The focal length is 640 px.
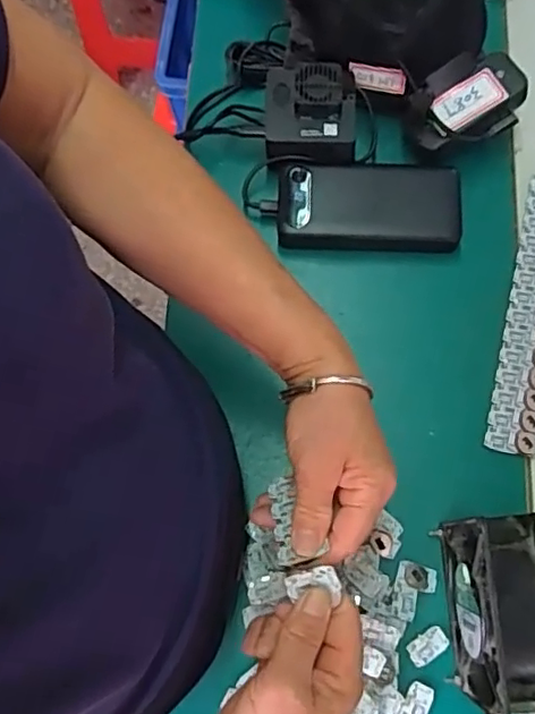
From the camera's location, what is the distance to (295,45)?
0.573 metres

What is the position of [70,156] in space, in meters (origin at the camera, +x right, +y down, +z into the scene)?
(-0.097, -0.102, 0.345)

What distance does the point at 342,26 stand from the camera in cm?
52.2

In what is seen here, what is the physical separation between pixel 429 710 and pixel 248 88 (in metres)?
0.544

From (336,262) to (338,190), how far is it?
62 mm

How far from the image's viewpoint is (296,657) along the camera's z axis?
0.329 m

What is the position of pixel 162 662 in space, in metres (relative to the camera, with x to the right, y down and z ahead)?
(-0.049, 0.152, 0.316)

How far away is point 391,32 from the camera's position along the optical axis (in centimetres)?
51.4

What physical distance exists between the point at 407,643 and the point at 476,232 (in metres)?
0.340

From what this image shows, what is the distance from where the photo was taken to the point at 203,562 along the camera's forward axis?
346mm

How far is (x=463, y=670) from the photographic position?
432mm

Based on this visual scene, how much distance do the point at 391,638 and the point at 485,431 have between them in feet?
0.576

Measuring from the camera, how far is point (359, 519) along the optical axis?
0.357m

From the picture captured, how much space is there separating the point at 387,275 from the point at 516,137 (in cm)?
18.3

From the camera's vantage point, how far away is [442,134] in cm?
54.0

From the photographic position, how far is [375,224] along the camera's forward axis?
1.766 feet

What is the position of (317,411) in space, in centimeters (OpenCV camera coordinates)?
(3.2, 3.3, 36.1)
